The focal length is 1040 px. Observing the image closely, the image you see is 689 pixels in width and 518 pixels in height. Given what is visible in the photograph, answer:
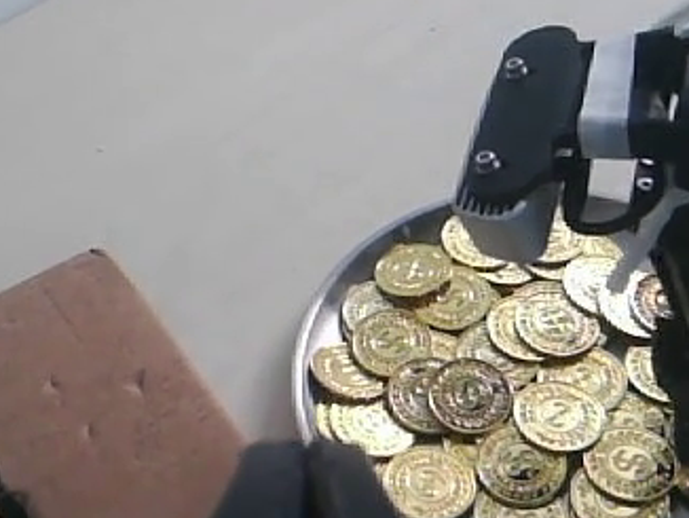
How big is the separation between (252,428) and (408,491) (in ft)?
0.243

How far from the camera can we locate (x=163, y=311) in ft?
1.575

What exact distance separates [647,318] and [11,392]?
0.863ft

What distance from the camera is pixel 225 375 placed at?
45.2 centimetres

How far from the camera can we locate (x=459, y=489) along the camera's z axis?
397 millimetres

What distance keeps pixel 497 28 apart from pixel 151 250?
0.248m

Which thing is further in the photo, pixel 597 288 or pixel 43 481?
pixel 597 288

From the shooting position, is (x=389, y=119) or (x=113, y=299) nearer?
(x=113, y=299)

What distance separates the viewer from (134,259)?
50.6cm

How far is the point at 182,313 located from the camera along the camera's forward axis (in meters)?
0.478

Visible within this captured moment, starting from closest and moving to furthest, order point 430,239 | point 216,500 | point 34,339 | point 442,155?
1. point 216,500
2. point 34,339
3. point 430,239
4. point 442,155

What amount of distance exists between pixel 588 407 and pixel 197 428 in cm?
18.2

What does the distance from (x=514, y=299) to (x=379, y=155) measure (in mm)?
125

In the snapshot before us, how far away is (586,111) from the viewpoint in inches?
12.72

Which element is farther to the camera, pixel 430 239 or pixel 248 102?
pixel 248 102

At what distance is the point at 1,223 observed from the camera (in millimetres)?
532

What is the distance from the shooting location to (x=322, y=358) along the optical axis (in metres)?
0.440

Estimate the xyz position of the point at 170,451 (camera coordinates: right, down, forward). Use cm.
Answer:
(-5.0, 5.5, 29.7)

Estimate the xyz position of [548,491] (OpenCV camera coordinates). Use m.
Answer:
(0.076, 0.087, 0.395)

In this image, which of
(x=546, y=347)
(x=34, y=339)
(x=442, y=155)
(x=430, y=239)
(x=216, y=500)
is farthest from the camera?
(x=442, y=155)

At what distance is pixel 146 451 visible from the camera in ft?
0.977

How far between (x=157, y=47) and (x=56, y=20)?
0.266ft

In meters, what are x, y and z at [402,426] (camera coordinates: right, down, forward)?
(0.023, 0.067, 0.419)
